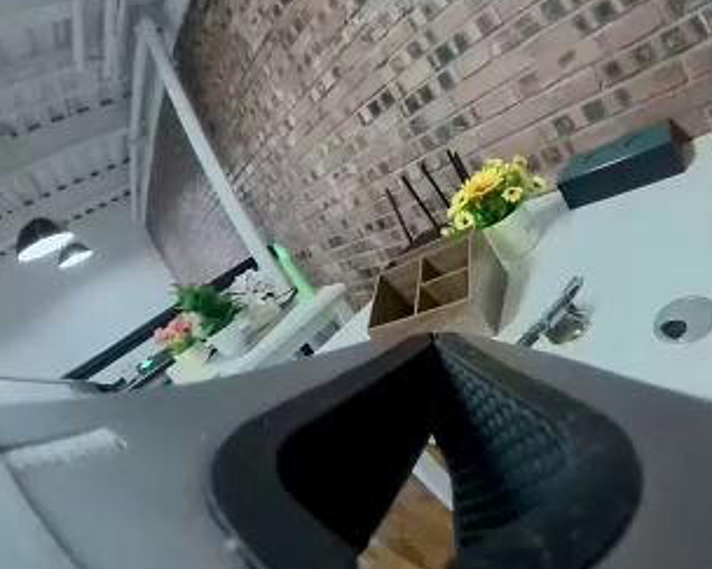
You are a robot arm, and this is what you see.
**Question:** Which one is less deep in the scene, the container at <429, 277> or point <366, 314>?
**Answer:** container at <429, 277>

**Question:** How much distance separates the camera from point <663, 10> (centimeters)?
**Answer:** 34.7

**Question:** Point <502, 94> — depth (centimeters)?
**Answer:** 69.4

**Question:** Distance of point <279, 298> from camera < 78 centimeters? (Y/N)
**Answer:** N

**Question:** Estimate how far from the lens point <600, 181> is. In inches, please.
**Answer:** 20.9

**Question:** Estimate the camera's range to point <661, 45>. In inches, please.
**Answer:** 15.4

